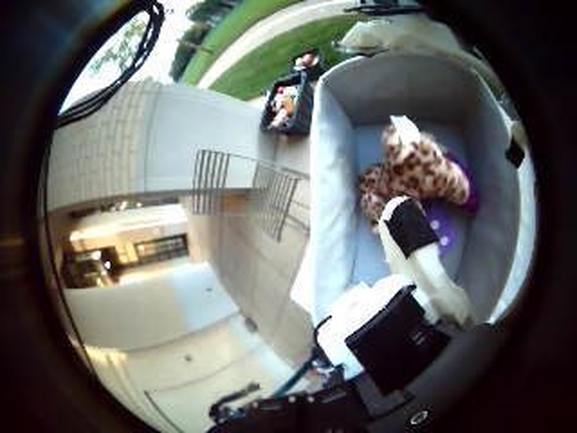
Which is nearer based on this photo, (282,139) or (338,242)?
(338,242)

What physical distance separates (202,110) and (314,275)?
1.232m

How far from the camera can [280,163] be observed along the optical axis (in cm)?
136.1

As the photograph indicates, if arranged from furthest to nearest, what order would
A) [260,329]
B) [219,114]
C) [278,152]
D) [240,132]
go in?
[260,329], [278,152], [240,132], [219,114]

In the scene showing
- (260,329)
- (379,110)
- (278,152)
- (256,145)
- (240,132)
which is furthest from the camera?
(260,329)

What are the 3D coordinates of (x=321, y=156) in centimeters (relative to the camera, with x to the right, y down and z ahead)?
(3.8, -6.2, 14.0)

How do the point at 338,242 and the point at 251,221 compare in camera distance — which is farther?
the point at 251,221

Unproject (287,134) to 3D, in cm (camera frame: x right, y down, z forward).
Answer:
(0.3, -73.8, 117.8)

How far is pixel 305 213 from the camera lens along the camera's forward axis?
1.241 m

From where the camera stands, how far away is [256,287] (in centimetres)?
198.6

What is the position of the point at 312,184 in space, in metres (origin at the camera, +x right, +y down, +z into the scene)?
(0.027, -0.030, 0.142)

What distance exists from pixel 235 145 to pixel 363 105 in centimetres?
113.5

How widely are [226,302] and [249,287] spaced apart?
4.352 ft

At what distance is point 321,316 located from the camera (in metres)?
0.167

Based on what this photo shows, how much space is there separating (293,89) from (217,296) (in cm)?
404.5

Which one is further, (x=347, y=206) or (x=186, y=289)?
(x=186, y=289)

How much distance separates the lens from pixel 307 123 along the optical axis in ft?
3.382

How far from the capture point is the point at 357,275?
0.826ft

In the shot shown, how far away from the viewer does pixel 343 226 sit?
188 millimetres

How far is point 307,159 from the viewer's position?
115.4cm

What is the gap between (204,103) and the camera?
748 mm

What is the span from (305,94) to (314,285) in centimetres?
129.0

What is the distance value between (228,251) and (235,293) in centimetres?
101.1
